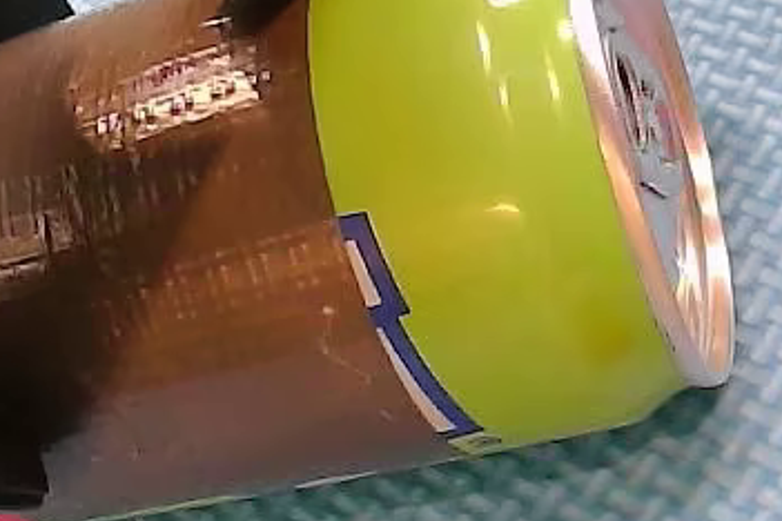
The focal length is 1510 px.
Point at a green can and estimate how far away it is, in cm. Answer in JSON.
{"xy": [353, 205], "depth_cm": 13.2}
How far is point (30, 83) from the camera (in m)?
0.15
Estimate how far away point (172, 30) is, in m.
0.14
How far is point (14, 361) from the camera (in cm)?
14.7
